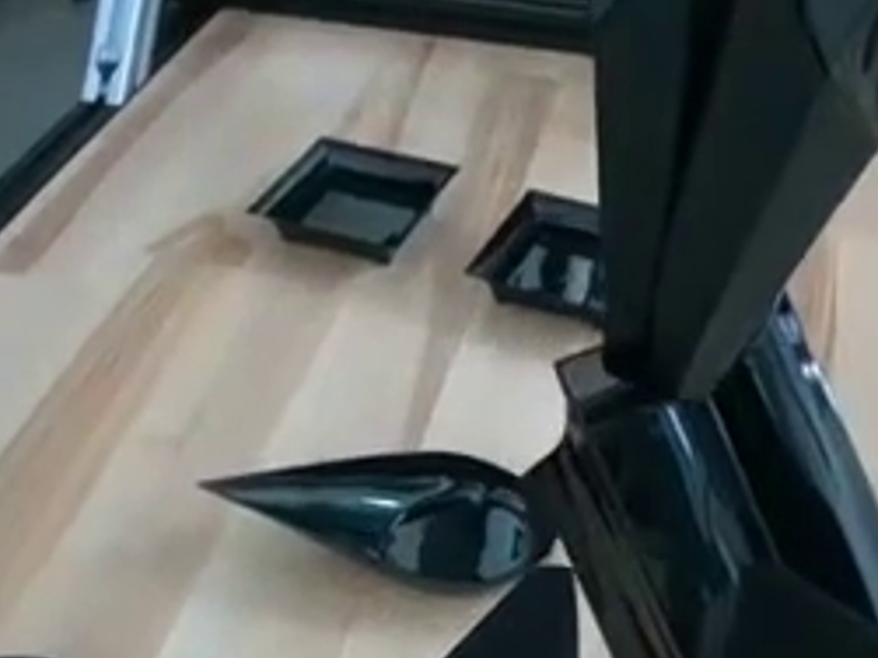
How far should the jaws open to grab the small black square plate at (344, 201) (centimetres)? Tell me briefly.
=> The real-world width of the small black square plate at (344, 201) is close to 5.8 centimetres.
